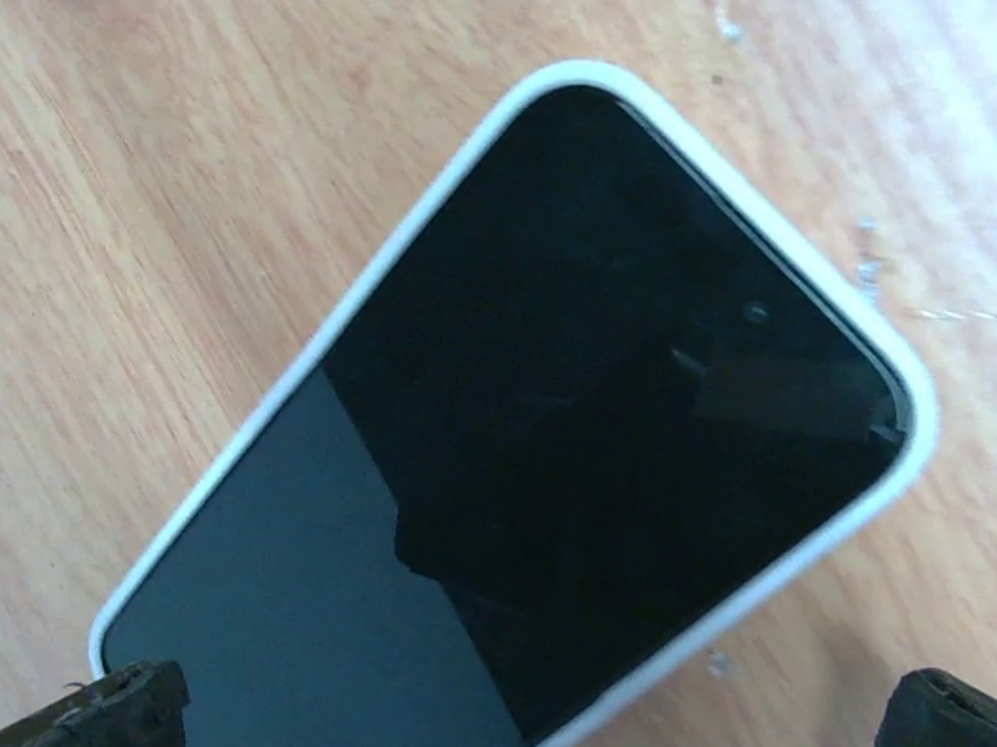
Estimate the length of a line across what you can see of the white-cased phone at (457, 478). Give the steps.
True span ≈ 8.2 cm
Edge pixels: (315, 336), (657, 679)
Apparent span = √((657 − 315)² + (679 − 336)²) = 484 px
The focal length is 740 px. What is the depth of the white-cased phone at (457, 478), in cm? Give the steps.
Distance = focal length × true span / apparent span = 740 × 8.2 / 484 = 12.5 cm
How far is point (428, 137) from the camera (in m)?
0.116
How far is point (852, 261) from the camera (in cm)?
10.3
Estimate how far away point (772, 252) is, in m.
0.102
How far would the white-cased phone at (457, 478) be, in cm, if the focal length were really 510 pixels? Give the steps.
Distance = focal length × true span / apparent span = 510 × 8.2 / 484 = 8.6 cm
